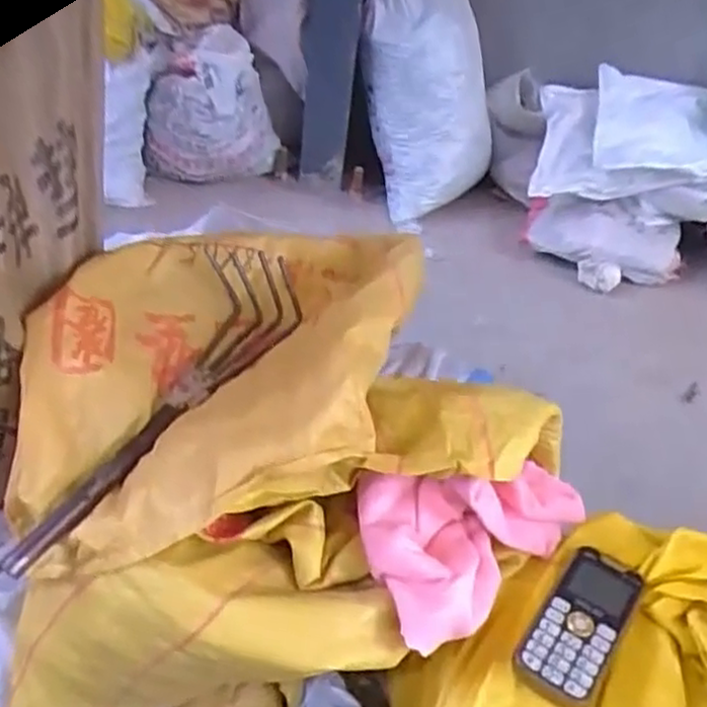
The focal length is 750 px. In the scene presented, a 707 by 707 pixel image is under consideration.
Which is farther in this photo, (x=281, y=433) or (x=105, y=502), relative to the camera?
(x=105, y=502)

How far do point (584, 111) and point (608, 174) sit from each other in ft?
1.20

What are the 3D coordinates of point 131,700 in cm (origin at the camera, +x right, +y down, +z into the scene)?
(-16.4, 25.6, 55.6)

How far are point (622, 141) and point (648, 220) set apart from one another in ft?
0.92

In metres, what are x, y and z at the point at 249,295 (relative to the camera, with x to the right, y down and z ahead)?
(-0.094, -0.053, 0.682)

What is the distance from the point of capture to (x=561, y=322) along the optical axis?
1775mm

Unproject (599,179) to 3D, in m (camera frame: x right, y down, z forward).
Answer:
(0.612, -0.433, 1.878)

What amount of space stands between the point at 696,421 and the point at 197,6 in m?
1.43

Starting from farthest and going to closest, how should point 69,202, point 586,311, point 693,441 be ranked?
point 586,311 → point 693,441 → point 69,202

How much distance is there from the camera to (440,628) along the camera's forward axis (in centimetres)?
50.8

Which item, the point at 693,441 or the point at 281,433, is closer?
the point at 281,433

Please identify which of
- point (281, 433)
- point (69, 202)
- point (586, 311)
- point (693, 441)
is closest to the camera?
point (281, 433)

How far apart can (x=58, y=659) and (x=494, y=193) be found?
1.84m

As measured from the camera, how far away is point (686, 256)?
194.3 cm

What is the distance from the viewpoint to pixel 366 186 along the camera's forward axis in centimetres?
197.7

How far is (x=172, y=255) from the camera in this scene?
677mm

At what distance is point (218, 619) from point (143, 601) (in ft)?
0.18

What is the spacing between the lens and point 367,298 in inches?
23.53

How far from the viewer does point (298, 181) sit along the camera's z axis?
2010mm

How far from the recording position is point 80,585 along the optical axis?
537 mm

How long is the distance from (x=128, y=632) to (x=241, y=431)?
157 mm

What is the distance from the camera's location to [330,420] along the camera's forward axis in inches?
19.48

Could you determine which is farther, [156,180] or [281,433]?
[156,180]
